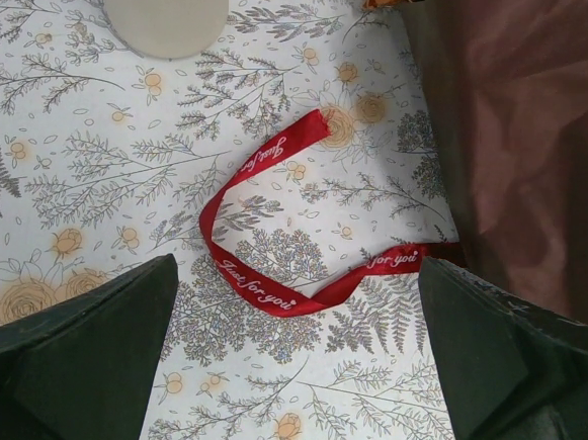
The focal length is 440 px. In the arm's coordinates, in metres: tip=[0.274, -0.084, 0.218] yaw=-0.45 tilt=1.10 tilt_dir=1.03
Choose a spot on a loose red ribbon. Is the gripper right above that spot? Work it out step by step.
Loose red ribbon: pixel (267, 290)
Spot straight below the gripper: (255, 291)
Offset right in the image: about 0.009 m
Offset up in the image: about 0.001 m
Image right, in the arm's axes = (cos(yaw), sin(yaw)) = (cos(-0.45), sin(-0.45)) = (0.900, -0.435)
Image up, in the arm's axes = (-sin(yaw), cos(yaw)) = (0.435, 0.900)
Move = offset right * image right + offset up * image up = 0.009 * (0.900, -0.435) + 0.001 * (0.435, 0.900) = (0.009, -0.003) m
Goal = tip + move = (0.274, -0.084) + (0.009, -0.003) = (0.283, -0.087) m
Length of the move = sqrt(0.009^2 + (-0.003)^2) = 0.009 m
Lined up (within 0.02 m)? 0.009 < 0.02, so yes
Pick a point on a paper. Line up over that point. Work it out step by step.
Paper: pixel (561, 149)
Spot straight below the gripper: (255, 291)
Offset right in the image: about 0.194 m
Offset up in the image: about 0.091 m
Image right, in the arm's axes = (cos(yaw), sin(yaw)) = (cos(-0.45), sin(-0.45)) = (0.900, -0.435)
Image up, in the arm's axes = (-sin(yaw), cos(yaw)) = (0.435, 0.900)
Move = offset right * image right + offset up * image up = 0.194 * (0.900, -0.435) + 0.091 * (0.435, 0.900) = (0.214, -0.002) m
Goal = tip + move = (0.274, -0.084) + (0.214, -0.002) = (0.488, -0.086) m
Length of the move = sqrt(0.214^2 + (-0.002)^2) = 0.214 m
Lined up before moving (within 0.02 m)? 0.214 >= 0.02, so no
